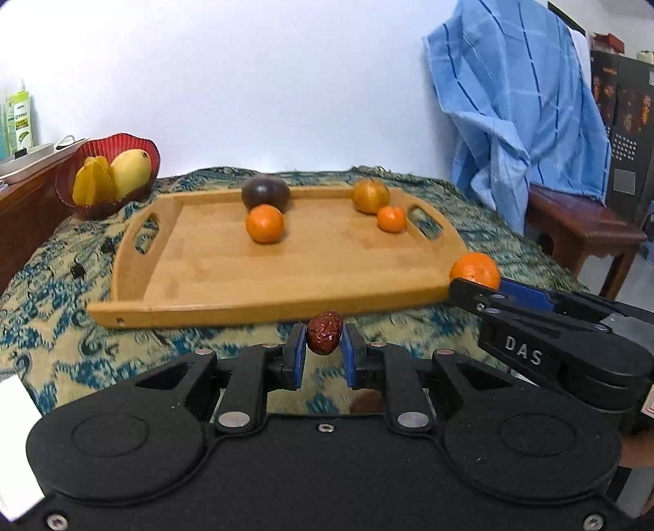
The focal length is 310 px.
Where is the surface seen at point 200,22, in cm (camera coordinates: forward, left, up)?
(49.9, 28.4, 53.7)

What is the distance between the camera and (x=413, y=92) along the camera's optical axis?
0.70 m

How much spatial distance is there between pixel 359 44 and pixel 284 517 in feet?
2.64

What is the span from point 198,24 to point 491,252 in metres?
0.75

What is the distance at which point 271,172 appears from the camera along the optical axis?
66.8 cm

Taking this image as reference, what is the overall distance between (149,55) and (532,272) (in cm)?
86.2

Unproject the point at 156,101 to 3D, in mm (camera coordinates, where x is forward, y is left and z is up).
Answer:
(571, 397, 367)

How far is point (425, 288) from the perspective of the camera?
25.6 cm

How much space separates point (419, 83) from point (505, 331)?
768mm

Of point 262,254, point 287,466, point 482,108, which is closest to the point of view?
point 287,466

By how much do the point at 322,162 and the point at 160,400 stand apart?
741 mm

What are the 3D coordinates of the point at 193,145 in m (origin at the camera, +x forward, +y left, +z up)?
(0.649, 0.317, 0.269)

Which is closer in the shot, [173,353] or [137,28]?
[173,353]

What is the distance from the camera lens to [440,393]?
0.266 ft

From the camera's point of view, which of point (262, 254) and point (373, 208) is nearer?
point (262, 254)

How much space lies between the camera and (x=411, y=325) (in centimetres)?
25.6

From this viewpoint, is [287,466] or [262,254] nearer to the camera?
[287,466]

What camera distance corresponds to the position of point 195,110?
23.99 inches

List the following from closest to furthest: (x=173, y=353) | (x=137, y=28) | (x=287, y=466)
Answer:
(x=287, y=466) → (x=173, y=353) → (x=137, y=28)

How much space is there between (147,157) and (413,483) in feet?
1.80

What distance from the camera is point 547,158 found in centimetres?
70.6

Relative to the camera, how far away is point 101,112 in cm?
53.5

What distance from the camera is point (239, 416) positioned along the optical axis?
0.06 meters
